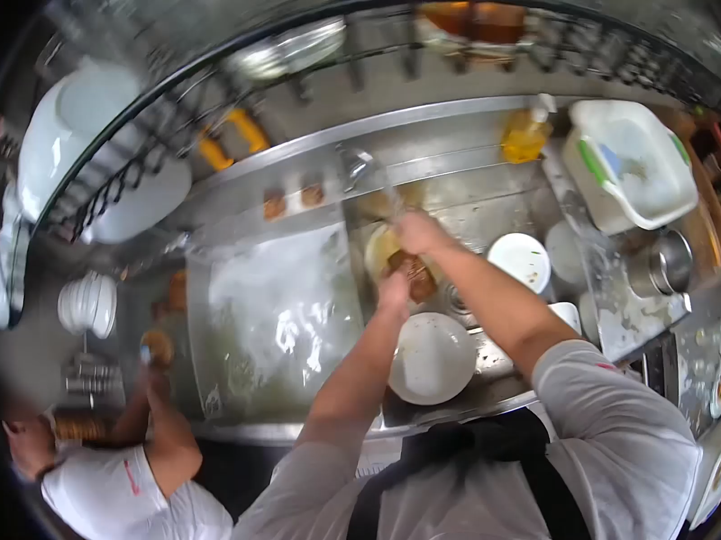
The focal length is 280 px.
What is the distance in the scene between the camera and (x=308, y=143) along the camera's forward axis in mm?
548

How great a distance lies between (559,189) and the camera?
1.779 feet

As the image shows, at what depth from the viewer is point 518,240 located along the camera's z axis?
2.295ft

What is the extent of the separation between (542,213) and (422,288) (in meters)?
0.478

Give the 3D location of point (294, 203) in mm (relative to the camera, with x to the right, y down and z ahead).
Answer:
(-172, -171, 692)

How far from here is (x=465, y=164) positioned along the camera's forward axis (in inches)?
25.41

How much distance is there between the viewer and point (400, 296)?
0.498 meters

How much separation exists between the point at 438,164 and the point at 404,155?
9.6 cm

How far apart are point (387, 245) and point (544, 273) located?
0.476m

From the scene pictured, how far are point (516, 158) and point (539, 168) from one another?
9.0 centimetres

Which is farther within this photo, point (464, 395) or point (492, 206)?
point (492, 206)

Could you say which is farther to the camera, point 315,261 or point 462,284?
point 315,261

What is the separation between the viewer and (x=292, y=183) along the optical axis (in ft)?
2.233

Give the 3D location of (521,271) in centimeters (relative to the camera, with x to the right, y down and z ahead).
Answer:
(44.9, 0.7, 68.5)

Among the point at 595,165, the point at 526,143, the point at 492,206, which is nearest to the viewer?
the point at 595,165

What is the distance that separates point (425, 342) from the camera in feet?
2.156

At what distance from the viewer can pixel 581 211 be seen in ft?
1.667

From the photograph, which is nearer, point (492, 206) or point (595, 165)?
point (595, 165)

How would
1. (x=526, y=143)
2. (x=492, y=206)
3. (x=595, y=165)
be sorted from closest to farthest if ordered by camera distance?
(x=595, y=165), (x=526, y=143), (x=492, y=206)

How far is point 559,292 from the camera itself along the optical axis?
653 mm

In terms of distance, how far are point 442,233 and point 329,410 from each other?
34.6 cm

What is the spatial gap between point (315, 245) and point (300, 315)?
0.657 feet

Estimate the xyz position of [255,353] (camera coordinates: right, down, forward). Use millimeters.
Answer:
(-316, 248, 764)
